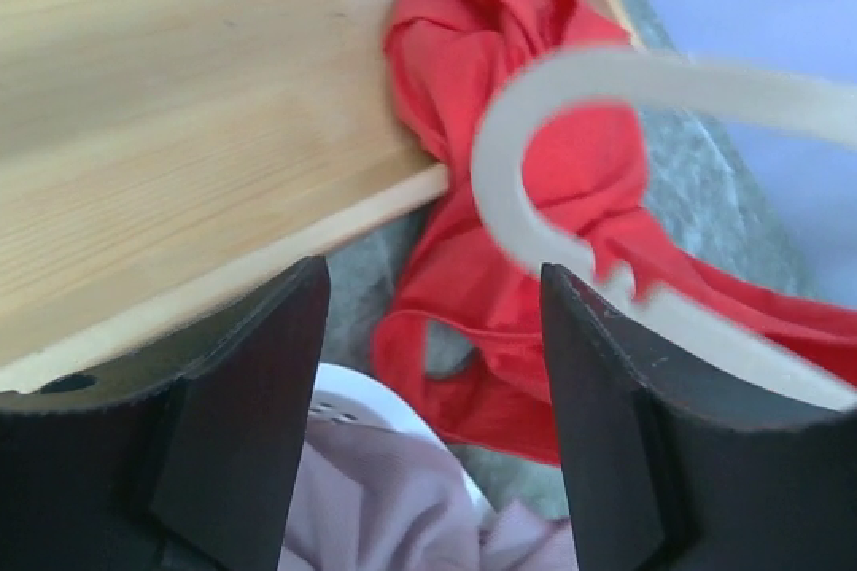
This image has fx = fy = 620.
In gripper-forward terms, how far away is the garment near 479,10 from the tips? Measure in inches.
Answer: ~10.6 inches.
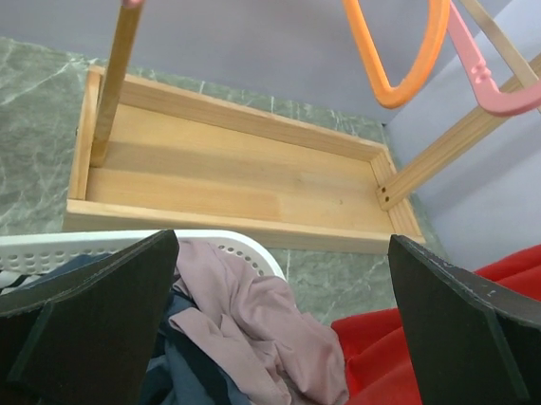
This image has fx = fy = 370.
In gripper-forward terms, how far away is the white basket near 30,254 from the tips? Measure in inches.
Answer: ~3.2 inches.
